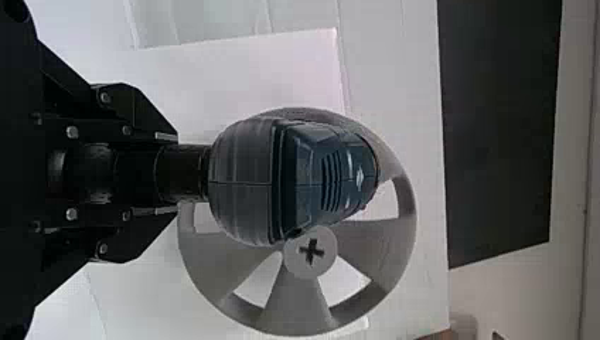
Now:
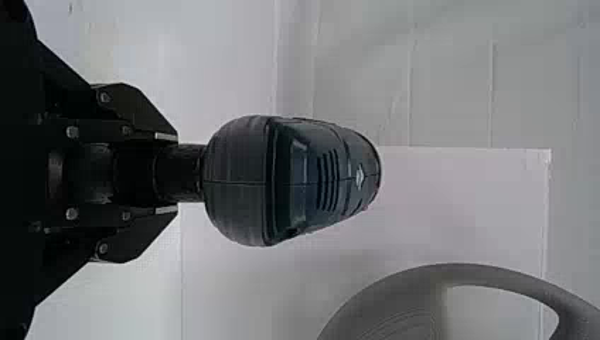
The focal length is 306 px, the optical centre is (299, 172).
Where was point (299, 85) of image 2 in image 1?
[158, 15]
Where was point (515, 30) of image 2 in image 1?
out of view
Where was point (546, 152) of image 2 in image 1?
[333, 31]
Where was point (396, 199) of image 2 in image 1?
[232, 83]
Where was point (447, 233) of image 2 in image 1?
[275, 103]
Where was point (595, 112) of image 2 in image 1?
[414, 17]
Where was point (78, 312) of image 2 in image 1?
out of view
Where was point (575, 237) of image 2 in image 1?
[411, 120]
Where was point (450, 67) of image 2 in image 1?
out of view
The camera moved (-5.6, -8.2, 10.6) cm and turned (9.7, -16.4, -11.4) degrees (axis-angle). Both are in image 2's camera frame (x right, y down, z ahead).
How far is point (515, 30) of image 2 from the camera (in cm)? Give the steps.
Same point in image 1: out of view, so can't triangulate
Estimated depth ≈ 86.2 cm
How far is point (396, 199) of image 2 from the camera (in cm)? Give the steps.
Same point in image 1: (232, 83)
Lens distortion: small
Corrected for the turn = (232, 83) rotated by (-9.7, 16.4, 11.4) degrees = (334, 136)
Shift in y = 136 - 199 = -63 px
Pixels from centre = 136 - 172 = -36 px
Depth = (focal length × move down - pixels from centre × move ahead) / shift = (306 × (-8.2) - (-36) × 10.6) / (-63) = (-2509.2 - (-381.6)) / (-63) = -2127.6 / (-63) = 33.8 cm
